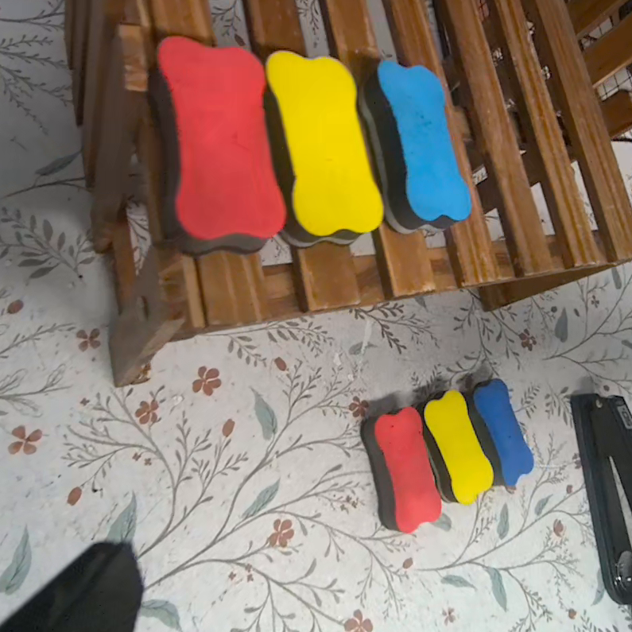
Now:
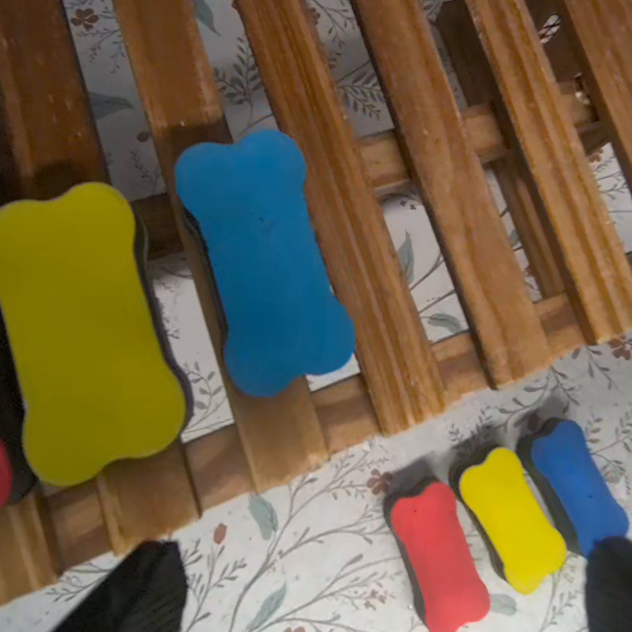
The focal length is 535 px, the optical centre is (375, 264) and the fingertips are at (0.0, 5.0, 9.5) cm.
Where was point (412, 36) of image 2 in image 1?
[480, 52]
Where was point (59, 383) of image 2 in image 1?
[315, 168]
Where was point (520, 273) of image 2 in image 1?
[536, 213]
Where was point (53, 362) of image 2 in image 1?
[311, 155]
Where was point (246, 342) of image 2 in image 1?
[417, 184]
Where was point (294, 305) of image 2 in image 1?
[440, 174]
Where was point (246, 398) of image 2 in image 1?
[393, 232]
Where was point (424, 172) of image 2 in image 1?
[488, 134]
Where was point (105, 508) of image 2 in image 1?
[303, 279]
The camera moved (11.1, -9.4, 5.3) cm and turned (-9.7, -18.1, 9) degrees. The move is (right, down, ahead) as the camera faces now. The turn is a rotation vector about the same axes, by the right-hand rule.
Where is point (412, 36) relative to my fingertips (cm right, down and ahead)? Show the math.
In image 1: (480, 52)
Lens distortion: small
Without the rotation = (480, 52) rotated by (9.7, 18.1, -9) degrees = (642, -129)
Shift in x = 642 - 412 = 230 px
Pixels from centre = 642 - 375 = 267 px
Depth = (focal length * move right - pixels from centre * move ahead) / shift = (535 * 11.1 - 267 * 5.3) / 230 = (5938.5 - 1415.1) / 230 = 4523.4 / 230 = 19.7 cm
Right of the camera: about 1.4 cm
Down from the camera: about -7.9 cm
From the fingertips = (right, down, depth) - fingertips = (1.4, -7.9, 19.7) - (0.0, 5.0, 9.5) = (1.4, -12.9, 10.2) cm
Is that point where the fingertips would close? no
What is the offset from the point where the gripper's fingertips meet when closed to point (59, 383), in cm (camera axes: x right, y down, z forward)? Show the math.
In image 1: (315, 168)
Lens distortion: small
Without the rotation = (315, 168) rotated by (9.7, 18.1, -9) degrees = (464, 66)
Shift in x = 464 - 59 = 405 px
Pixels from centre = 464 - 375 = 89 px
Depth = (focal length * move right - pixels from centre * move ahead) / shift = (535 * 11.1 - 89 * 5.3) / 405 = (5938.5 - 471.7) / 405 = 5466.8 / 405 = 13.5 cm
Right of the camera: about -8.0 cm
Down from the camera: about 2.8 cm
From the fingertips = (right, down, depth) - fingertips = (-8.0, 2.8, 13.5) - (0.0, 5.0, 9.5) = (-8.0, -2.2, 4.0) cm
Is that point where the fingertips would close? no
